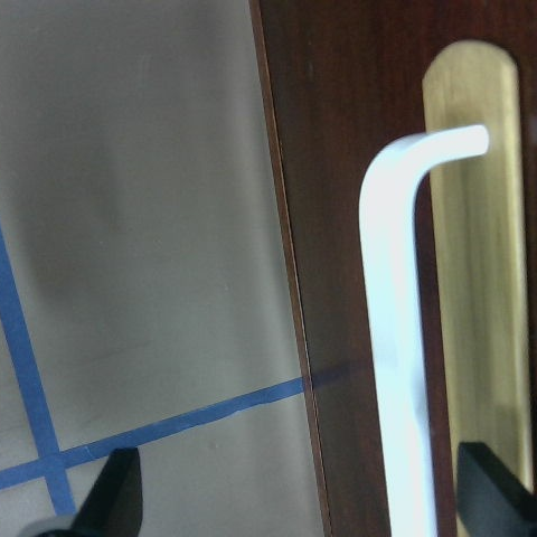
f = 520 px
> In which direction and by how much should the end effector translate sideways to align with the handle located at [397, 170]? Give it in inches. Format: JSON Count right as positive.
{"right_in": 0.8}
